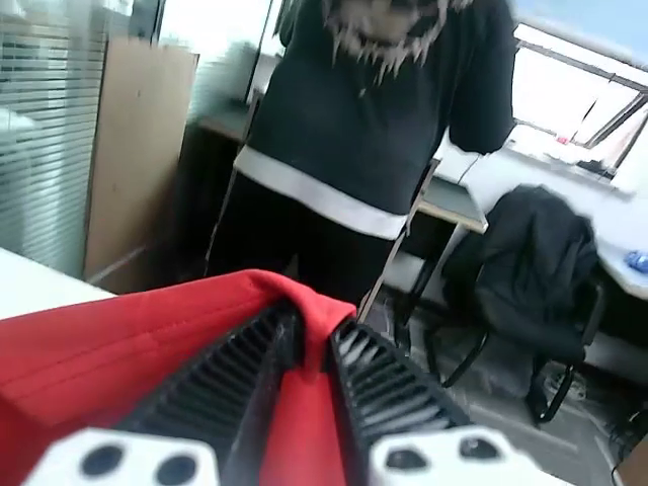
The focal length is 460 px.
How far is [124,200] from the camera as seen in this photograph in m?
1.68

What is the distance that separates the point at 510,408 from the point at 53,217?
172.0 centimetres

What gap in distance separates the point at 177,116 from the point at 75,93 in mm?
501

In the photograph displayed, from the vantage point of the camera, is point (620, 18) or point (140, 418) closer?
point (140, 418)

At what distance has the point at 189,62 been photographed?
1734mm

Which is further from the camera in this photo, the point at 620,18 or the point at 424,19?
the point at 620,18

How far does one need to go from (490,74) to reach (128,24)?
1134 mm

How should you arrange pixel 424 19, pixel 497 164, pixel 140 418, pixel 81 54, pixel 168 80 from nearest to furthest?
pixel 140 418 → pixel 424 19 → pixel 81 54 → pixel 168 80 → pixel 497 164

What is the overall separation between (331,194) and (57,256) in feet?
3.50

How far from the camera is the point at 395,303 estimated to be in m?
2.18

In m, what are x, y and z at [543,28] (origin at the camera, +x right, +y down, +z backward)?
(0.816, -0.836, -1.786)

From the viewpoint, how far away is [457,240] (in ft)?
6.46

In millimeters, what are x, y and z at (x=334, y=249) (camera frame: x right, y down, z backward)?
(2, 13, -943)

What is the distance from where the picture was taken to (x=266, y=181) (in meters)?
0.91

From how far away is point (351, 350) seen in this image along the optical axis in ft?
0.36

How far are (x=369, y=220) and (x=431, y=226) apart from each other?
3.597 ft

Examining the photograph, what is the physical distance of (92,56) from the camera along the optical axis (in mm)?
1304

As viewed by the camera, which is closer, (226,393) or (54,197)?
(226,393)

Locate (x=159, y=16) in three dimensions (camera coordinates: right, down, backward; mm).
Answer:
(-557, -725, -1466)

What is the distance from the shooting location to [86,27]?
1249mm

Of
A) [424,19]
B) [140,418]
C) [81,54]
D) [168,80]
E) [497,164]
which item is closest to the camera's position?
[140,418]

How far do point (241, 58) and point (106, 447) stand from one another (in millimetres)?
2156

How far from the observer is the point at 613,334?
204.1 cm
